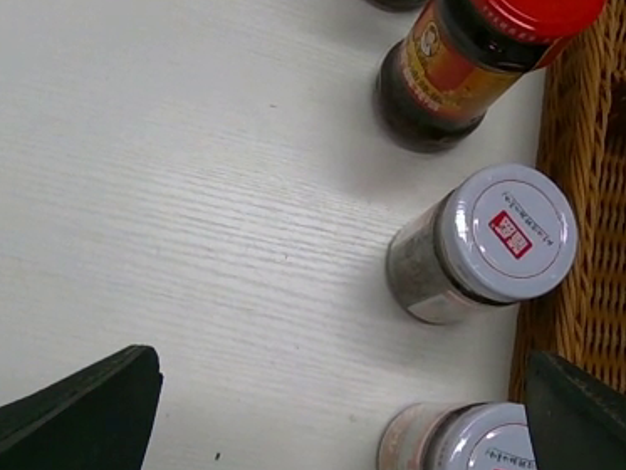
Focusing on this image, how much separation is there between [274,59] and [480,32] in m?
0.142

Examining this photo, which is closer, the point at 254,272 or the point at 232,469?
the point at 232,469

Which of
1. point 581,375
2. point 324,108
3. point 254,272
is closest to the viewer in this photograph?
point 581,375

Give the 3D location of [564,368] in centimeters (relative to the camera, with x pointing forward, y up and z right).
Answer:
(12.2, -2.6, 4.8)

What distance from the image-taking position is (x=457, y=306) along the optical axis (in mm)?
312

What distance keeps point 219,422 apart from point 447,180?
0.616 ft

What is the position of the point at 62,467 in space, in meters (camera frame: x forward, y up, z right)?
(0.106, -0.037, -0.040)

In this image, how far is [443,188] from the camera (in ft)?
1.263

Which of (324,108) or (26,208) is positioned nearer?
(26,208)

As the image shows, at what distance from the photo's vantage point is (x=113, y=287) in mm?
335

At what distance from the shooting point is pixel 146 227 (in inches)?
13.62

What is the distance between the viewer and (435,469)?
0.853ft

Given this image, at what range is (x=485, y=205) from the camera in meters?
0.282

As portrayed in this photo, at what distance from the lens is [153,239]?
0.345 metres

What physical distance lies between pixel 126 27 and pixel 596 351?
0.320 metres

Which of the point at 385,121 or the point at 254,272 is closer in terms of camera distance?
the point at 254,272

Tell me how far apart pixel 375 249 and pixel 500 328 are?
87mm

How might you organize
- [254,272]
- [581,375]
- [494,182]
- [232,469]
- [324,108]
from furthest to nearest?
1. [324,108]
2. [254,272]
3. [232,469]
4. [494,182]
5. [581,375]

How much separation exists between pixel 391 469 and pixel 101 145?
0.221 meters

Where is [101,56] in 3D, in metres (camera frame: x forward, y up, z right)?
(0.364, 0.093, -0.111)

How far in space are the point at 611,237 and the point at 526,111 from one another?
94 mm

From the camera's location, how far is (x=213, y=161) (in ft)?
1.186

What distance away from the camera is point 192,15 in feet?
1.245
